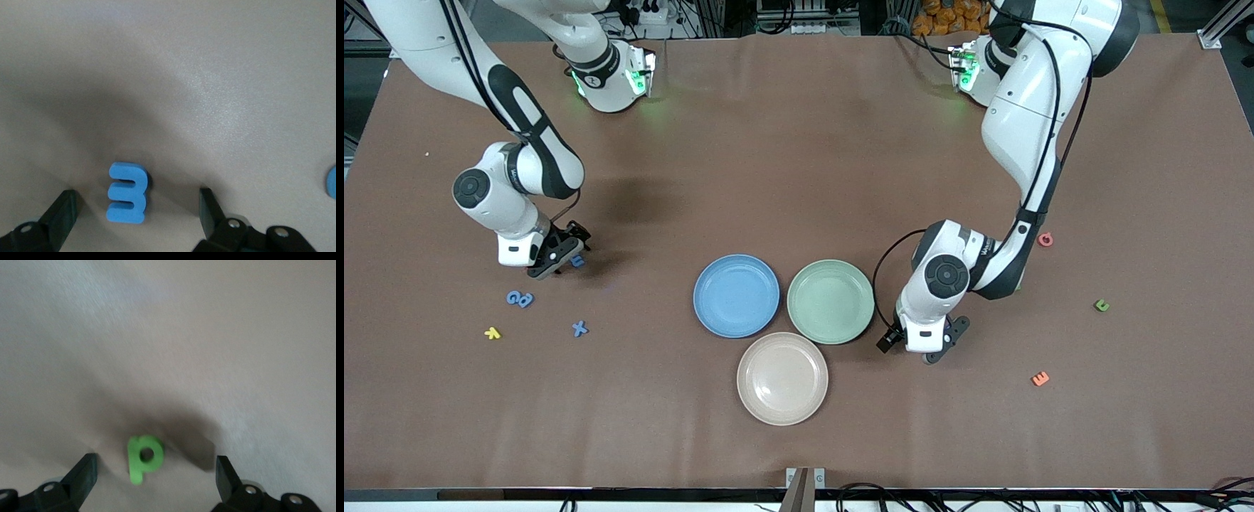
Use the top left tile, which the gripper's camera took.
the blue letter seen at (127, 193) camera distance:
13.6 cm.
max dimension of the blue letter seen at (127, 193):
3.7 cm.
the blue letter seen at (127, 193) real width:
2.4 cm.
